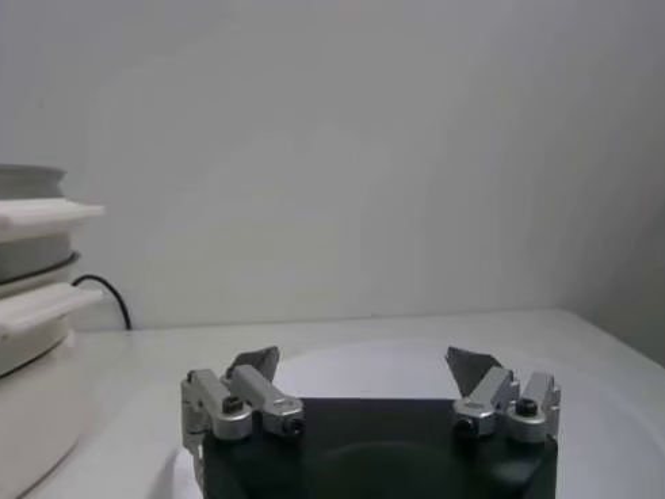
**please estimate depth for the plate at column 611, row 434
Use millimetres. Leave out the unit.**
301

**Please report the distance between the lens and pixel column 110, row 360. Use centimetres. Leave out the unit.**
54.6

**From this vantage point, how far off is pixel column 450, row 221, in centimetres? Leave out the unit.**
60.7

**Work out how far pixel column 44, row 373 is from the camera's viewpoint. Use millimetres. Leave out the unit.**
316

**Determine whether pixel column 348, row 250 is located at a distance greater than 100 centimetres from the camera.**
no

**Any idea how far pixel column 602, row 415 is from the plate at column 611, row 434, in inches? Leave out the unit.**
0.8

